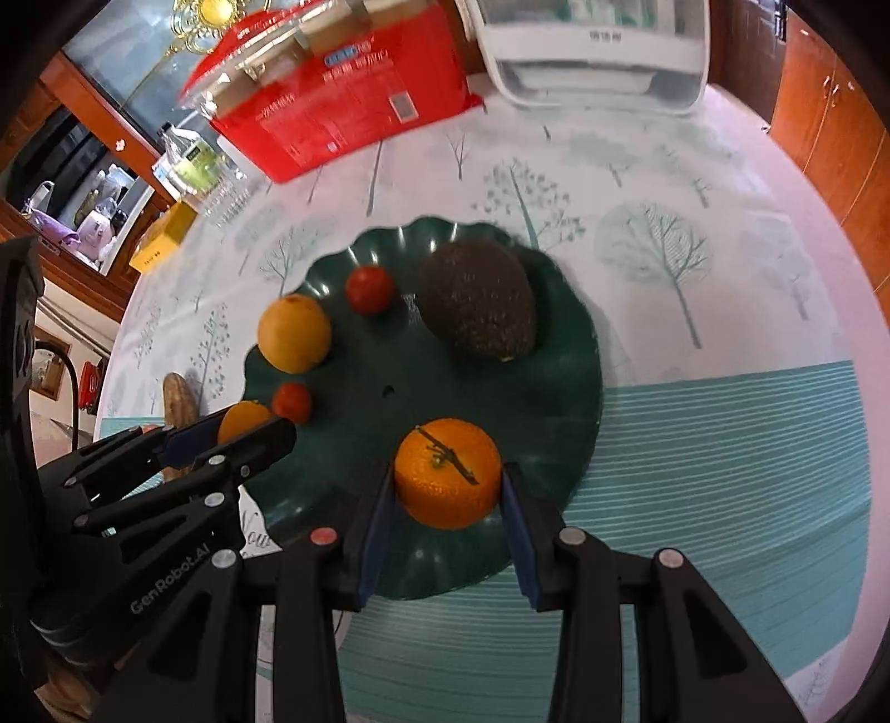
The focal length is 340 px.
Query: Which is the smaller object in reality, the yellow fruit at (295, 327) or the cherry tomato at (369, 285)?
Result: cherry tomato
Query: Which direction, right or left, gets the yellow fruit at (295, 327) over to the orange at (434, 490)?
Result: right
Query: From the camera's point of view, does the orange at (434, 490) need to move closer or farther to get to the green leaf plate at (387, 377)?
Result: farther
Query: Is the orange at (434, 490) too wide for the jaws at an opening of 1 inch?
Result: Yes.
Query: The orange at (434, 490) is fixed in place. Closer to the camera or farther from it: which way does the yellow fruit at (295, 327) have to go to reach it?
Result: closer
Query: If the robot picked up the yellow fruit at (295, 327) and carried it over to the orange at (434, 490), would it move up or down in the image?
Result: down
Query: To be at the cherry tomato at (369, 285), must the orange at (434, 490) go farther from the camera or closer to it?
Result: farther
